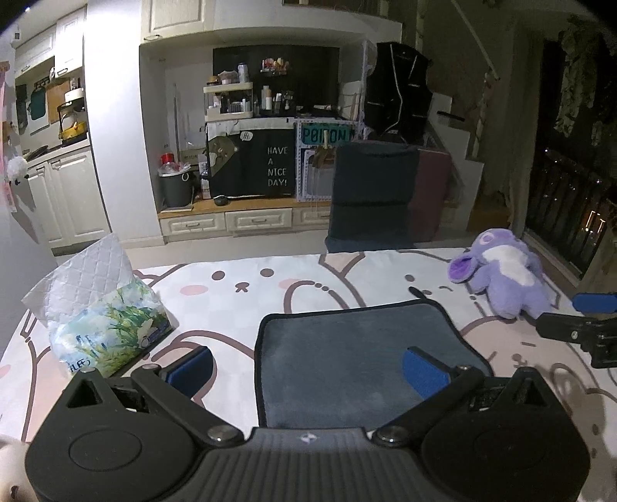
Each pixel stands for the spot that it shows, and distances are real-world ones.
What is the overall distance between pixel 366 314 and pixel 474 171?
2.315 meters

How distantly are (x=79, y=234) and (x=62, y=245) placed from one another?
25.8cm

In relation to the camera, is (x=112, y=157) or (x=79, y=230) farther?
(x=79, y=230)

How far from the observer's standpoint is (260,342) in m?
0.371

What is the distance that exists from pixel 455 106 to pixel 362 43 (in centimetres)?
86.4

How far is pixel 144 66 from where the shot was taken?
1259 mm

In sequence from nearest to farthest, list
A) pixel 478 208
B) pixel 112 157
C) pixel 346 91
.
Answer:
pixel 112 157
pixel 346 91
pixel 478 208

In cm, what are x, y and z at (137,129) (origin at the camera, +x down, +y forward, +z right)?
(-100.1, 146.3, -112.4)

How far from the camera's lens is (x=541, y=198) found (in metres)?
2.130

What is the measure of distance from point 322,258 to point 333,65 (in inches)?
80.29

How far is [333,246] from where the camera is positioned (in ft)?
4.089

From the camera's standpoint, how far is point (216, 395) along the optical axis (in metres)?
0.319

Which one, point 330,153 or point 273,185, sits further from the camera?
point 273,185

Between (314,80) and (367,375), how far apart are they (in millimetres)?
2237

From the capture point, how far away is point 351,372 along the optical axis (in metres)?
0.345

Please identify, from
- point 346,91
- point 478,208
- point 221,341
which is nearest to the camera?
point 221,341

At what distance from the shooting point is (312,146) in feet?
5.924

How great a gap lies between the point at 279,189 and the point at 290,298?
1.725 m

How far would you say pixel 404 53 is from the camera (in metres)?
1.372

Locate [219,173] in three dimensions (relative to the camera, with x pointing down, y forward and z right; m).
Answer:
(-0.770, 1.894, -0.625)

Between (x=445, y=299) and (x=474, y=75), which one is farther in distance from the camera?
(x=474, y=75)

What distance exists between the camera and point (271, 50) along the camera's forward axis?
5.303ft

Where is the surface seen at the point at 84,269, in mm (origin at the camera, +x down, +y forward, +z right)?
(-15, 279, -277)
